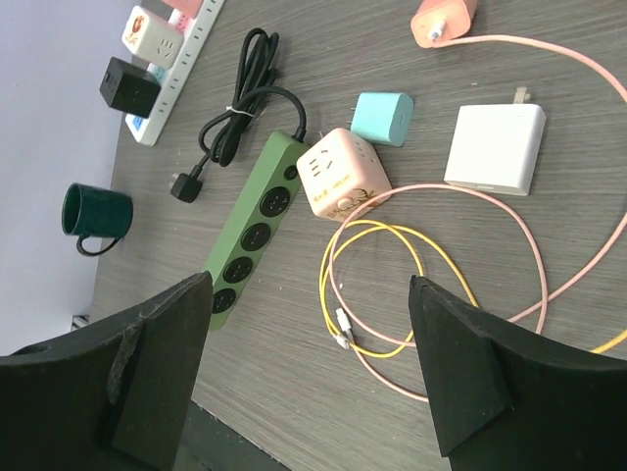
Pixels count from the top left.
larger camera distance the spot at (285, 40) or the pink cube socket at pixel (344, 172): spot at (285, 40)
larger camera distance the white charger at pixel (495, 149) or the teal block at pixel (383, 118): teal block
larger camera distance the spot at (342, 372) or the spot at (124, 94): spot at (124, 94)
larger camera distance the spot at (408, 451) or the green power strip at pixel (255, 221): green power strip at pixel (255, 221)
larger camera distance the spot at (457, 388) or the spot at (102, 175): spot at (102, 175)
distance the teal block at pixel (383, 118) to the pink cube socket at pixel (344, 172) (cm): 6.2
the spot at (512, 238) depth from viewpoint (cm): 27.2
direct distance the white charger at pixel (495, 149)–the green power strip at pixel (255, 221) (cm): 23.6
